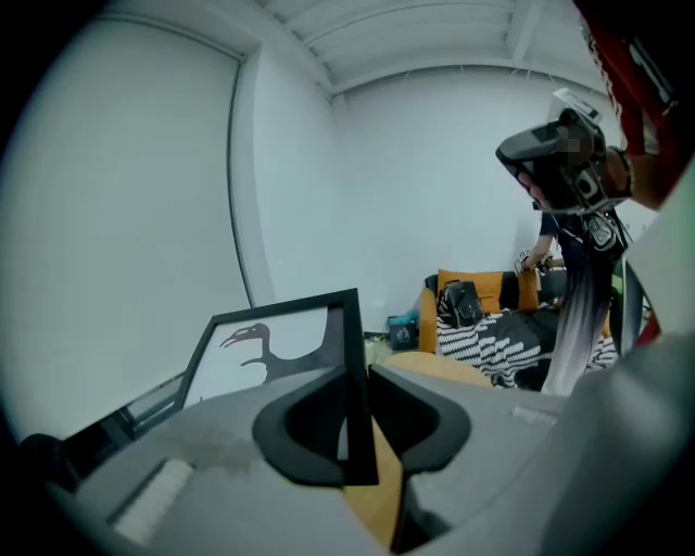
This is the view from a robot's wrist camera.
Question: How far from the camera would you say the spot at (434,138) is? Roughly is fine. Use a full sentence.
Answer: In this image, the depth of the spot at (434,138) is roughly 41 in.

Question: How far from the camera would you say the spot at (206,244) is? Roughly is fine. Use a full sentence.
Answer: In this image, the depth of the spot at (206,244) is roughly 23 in.

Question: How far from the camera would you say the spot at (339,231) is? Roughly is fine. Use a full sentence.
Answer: In this image, the depth of the spot at (339,231) is roughly 53 in.

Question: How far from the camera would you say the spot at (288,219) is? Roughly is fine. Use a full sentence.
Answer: In this image, the depth of the spot at (288,219) is roughly 32 in.

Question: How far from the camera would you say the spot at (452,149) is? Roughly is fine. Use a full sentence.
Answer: In this image, the depth of the spot at (452,149) is roughly 40 in.

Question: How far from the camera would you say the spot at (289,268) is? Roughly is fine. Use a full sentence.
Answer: In this image, the depth of the spot at (289,268) is roughly 32 in.

